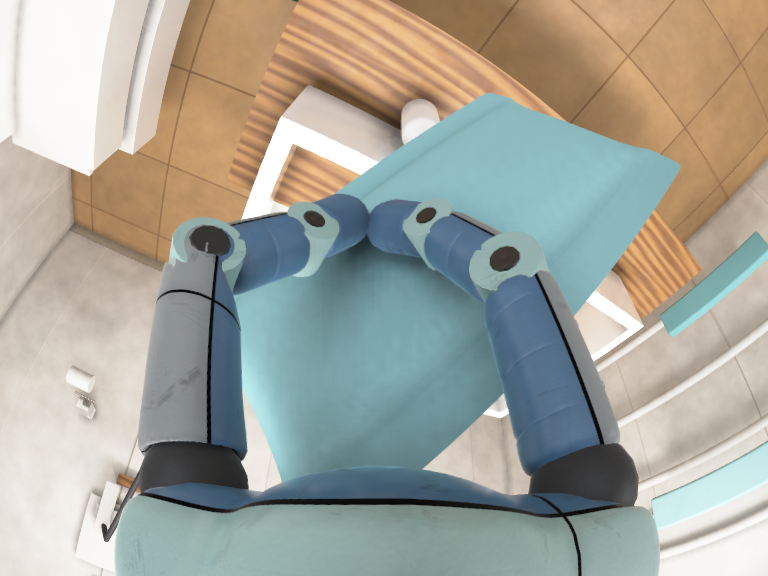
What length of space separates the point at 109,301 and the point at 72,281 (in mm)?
253

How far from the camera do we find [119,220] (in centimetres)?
158.8

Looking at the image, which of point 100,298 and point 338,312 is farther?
point 100,298

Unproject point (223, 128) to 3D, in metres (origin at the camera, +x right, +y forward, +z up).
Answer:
(-0.630, 1.270, 0.626)

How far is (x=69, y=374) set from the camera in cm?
98.3

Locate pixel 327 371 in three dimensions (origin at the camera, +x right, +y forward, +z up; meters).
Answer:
(-0.018, 0.115, -0.026)

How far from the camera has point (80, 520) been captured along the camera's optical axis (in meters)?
0.881

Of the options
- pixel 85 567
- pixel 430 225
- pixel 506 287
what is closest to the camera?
pixel 506 287

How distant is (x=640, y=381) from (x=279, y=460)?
6.617ft

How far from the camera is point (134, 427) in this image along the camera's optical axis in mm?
1249

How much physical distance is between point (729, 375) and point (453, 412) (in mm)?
1836

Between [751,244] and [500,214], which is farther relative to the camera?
[751,244]

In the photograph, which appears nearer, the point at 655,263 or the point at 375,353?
the point at 375,353

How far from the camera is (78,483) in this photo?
96.5cm

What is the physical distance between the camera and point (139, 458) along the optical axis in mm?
1185

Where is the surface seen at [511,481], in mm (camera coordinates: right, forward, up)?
(812, 2045, -1232)

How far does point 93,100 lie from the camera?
58.6 cm

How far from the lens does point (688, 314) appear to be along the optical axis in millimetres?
1104

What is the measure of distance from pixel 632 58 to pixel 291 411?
154.7 cm

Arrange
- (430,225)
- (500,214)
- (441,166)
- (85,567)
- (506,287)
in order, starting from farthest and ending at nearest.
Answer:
(85,567) > (441,166) > (500,214) > (430,225) > (506,287)

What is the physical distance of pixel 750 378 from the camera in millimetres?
994

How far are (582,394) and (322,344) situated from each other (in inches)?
3.32

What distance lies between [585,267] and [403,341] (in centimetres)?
7.1
